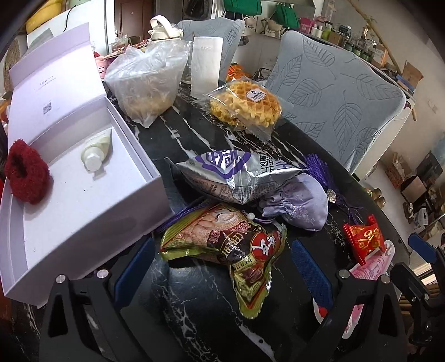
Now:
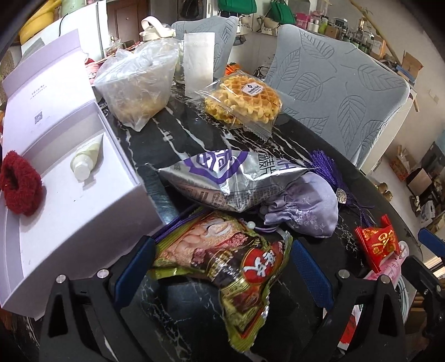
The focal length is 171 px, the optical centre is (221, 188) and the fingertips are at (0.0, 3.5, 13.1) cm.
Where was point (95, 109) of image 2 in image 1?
[105, 103]
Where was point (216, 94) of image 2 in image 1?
[221, 97]
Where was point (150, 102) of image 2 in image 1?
[159, 100]
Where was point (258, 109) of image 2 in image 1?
[260, 114]
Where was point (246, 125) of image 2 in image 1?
[248, 128]
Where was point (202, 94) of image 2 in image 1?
[208, 96]
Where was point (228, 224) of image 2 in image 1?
[234, 214]
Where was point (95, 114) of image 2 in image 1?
[105, 108]
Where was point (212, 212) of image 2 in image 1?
[219, 204]
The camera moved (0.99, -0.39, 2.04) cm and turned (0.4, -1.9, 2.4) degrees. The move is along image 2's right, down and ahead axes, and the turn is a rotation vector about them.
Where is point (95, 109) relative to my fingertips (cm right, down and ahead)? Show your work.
Match in image 1: (105, 103)
Lens distortion: too large to triangulate
Estimated depth ≈ 19.4 cm
Right of the camera ≈ -20.0 cm
Down from the camera ≈ -12.5 cm
From the fingertips = (right, down, depth) − fingertips = (-20.0, -12.5, 19.4) − (0.0, 3.5, 13.1) = (-20.0, -16.0, 6.3) cm
If I closed now, would that point be between the fingertips? no
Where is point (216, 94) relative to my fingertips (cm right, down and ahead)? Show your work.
Match in image 1: (221, 97)
Lens distortion: too large to triangulate
Estimated depth ≈ 20.1 cm
Right of the camera ≈ -0.7 cm
Down from the camera ≈ -12.4 cm
From the fingertips = (right, down, depth) − fingertips = (-0.7, -12.4, 20.1) − (0.0, 3.5, 13.1) = (-0.7, -15.9, 7.0) cm
If I closed now, would that point be between the fingertips? no
